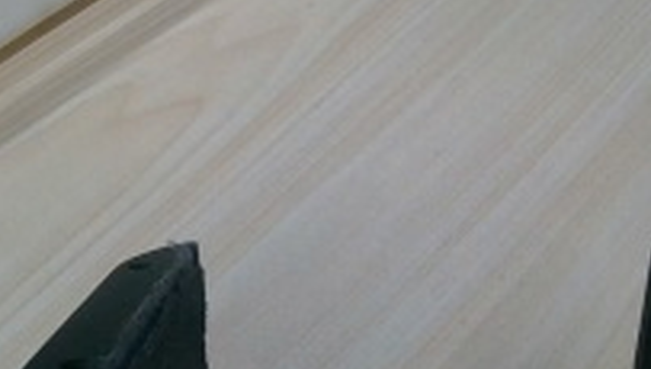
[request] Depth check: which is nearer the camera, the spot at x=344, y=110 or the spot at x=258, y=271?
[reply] The spot at x=258, y=271 is the nearer one.
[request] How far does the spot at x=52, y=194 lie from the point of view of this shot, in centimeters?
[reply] 19.4 cm from the camera.
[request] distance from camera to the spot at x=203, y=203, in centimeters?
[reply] Roughly 19.0 cm from the viewpoint.
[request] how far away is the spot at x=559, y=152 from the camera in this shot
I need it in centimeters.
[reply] That's 19.4 cm.
